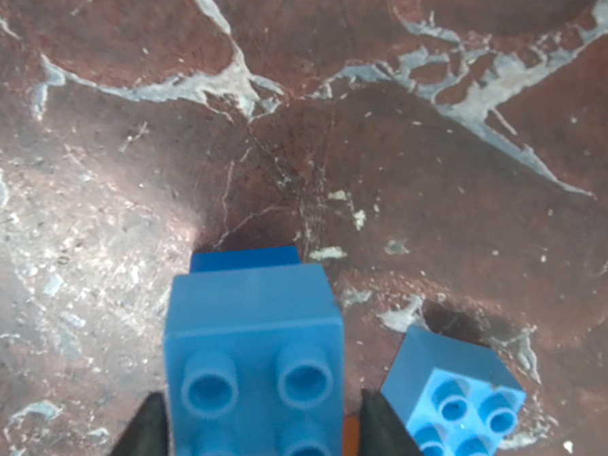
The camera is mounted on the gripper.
Give the depth of the spot at column 463, row 423 relative to the camera. Roughly is fine.
6 inches.

I want to know how far the spot at column 62, row 397 is from the spot at column 463, row 423. Roughly is fine.
5 inches.

depth from camera for the spot at column 446, row 207
Roughly is fine.
6 inches.

What's the spatial distance between the spot at column 463, row 190 and the spot at column 47, row 315? Roughly is fine.
5 inches.

